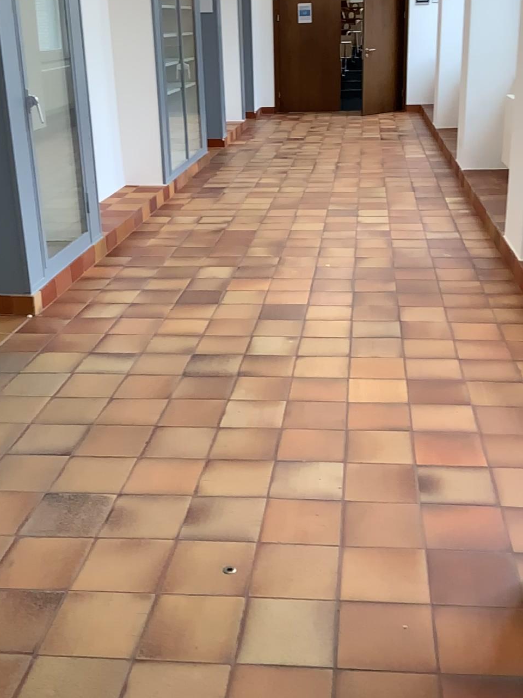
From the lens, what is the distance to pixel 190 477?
302cm

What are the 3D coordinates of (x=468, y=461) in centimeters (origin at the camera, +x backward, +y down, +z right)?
(-307, 40, 73)

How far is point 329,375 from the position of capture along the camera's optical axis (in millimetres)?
3822

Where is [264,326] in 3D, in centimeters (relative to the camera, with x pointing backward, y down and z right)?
(-442, -11, 1)

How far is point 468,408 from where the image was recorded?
347 cm

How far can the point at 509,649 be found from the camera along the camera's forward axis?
2.17 metres

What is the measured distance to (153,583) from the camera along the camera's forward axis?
2.47m

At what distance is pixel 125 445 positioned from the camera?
3.26 meters

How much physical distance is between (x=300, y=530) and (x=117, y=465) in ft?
2.52

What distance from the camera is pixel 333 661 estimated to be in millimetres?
2160

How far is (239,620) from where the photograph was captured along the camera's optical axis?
2313 mm

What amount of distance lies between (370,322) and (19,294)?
1902mm

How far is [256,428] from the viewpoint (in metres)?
3.36

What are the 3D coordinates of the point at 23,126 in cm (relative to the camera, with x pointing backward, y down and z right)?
(-447, -115, -123)
